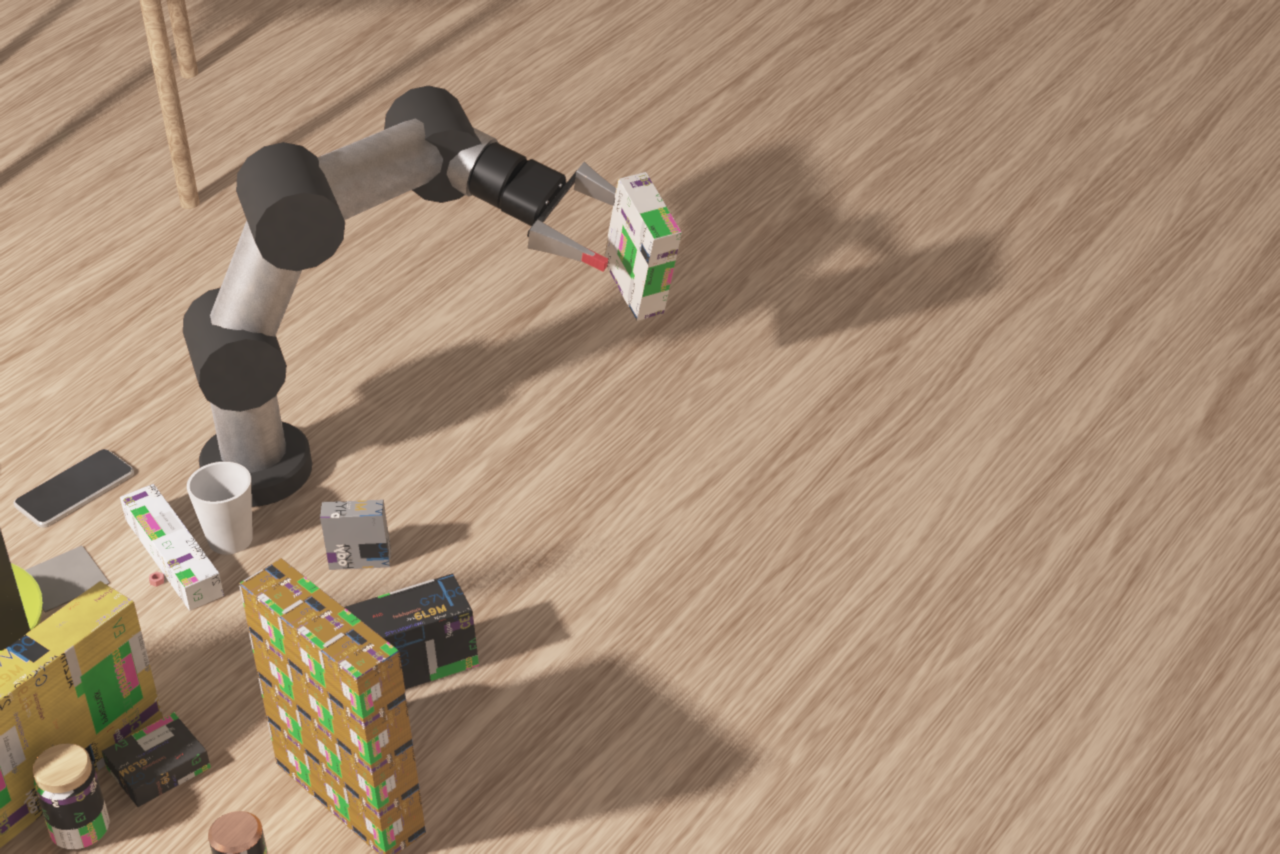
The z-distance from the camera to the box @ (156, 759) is 2.39 metres.
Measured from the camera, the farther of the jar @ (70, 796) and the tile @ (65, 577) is the tile.
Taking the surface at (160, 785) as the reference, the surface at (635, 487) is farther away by 0.37 metres.
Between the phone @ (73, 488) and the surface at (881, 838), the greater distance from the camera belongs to the phone @ (73, 488).
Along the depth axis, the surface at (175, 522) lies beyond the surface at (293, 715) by 0.36 metres.
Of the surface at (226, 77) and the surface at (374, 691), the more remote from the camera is the surface at (226, 77).
